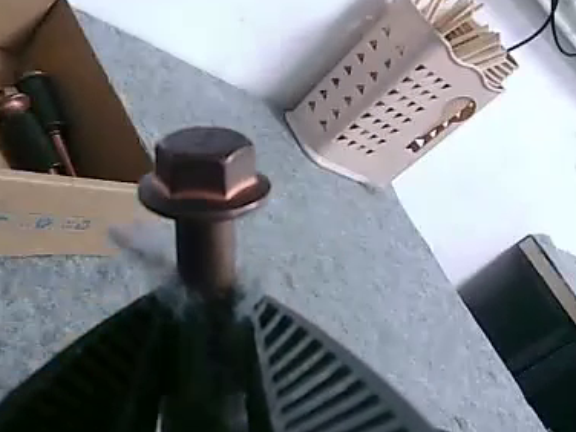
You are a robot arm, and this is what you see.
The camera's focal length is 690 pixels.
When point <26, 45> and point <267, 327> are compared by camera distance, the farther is point <26, 45>.
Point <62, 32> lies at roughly 37.5 cm from the camera.
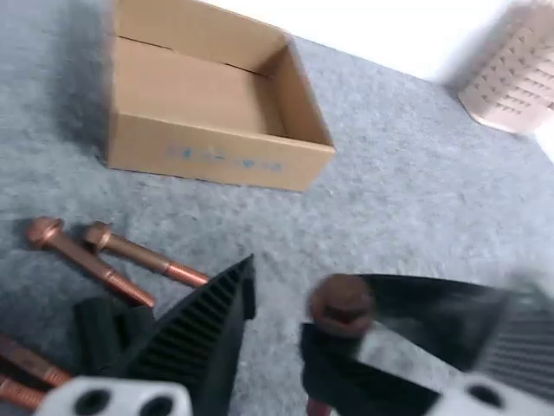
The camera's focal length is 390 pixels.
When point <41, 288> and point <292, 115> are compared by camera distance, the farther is point <292, 115>.
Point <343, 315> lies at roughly 10.6 cm from the camera.
